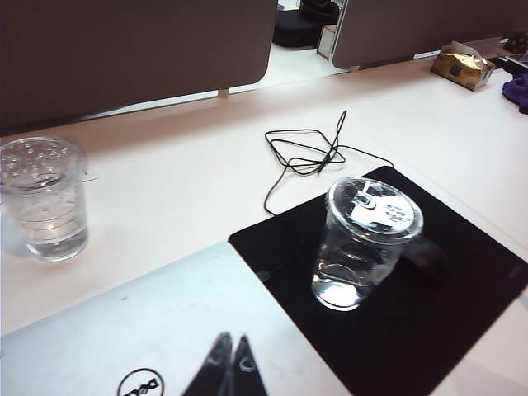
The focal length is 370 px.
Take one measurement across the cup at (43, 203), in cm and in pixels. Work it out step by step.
Actual span ≈ 14.0 cm
Endpoints: (41, 137), (45, 259)
Span in pixels = √((45 − 41)² + (259 − 137)²) = 122 px
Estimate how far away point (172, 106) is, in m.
0.740
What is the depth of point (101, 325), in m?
0.377
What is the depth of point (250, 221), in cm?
54.0
